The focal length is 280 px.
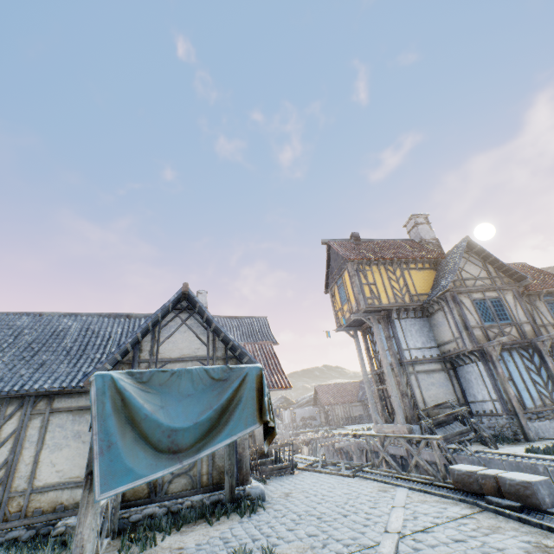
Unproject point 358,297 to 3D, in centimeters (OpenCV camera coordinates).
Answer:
(468, 116, 1584)

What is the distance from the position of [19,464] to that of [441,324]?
17.9m

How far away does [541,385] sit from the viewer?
42.7 ft

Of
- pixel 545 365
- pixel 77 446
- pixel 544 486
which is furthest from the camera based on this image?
pixel 545 365

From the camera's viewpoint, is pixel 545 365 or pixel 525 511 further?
pixel 545 365

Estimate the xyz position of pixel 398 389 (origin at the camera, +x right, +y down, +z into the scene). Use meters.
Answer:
(6.80, 6.27, 15.48)

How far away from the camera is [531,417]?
40.4ft

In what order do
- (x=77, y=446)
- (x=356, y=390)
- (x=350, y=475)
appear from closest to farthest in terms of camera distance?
(x=77, y=446)
(x=350, y=475)
(x=356, y=390)

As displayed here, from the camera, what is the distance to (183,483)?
24.5 feet

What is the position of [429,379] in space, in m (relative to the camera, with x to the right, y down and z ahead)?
(8.17, 5.48, 14.80)

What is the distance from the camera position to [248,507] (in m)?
7.30

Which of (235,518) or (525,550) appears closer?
(525,550)

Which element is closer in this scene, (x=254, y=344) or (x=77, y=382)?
(x=77, y=382)

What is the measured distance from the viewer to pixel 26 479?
22.6 feet

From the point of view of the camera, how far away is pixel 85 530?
13.9 ft

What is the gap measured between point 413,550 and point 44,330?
38.5ft

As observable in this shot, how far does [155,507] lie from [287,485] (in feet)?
14.0

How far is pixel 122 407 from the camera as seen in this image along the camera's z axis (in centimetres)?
483

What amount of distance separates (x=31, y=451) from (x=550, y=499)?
11.3 metres

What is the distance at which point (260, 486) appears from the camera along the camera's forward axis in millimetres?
7805

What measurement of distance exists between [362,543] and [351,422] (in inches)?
1517

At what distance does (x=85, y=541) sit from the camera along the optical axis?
419cm

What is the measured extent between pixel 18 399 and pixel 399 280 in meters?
17.4
